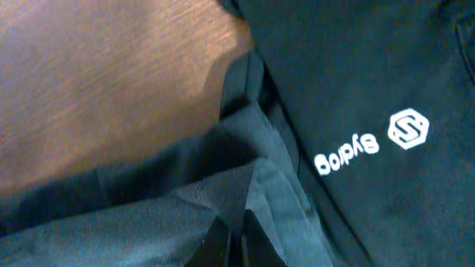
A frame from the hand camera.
estimated width of the small white logo at <408, 130> ... 1.0 inches.
